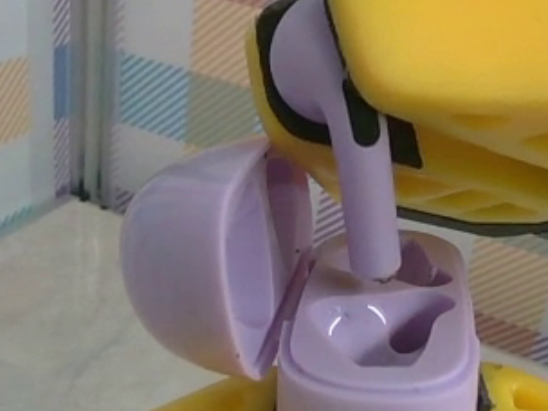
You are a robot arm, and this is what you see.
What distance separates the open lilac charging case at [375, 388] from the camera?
63 mm.

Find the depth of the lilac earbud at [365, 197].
77 mm.

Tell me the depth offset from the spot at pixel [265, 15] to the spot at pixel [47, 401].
491 mm.

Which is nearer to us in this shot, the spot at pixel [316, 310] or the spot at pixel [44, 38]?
The spot at pixel [316, 310].

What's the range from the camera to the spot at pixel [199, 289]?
71 mm.

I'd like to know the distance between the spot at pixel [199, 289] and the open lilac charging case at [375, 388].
20 mm.

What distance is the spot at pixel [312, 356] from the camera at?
68 mm.

